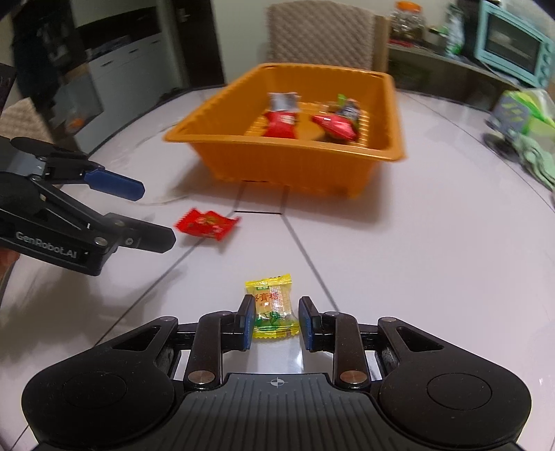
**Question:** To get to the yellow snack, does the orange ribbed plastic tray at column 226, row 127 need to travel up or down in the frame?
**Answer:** down

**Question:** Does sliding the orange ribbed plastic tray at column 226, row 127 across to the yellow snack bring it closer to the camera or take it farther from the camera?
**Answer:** closer

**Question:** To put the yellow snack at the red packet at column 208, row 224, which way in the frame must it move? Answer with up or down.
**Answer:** up

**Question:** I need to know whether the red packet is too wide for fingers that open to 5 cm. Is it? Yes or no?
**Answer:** No

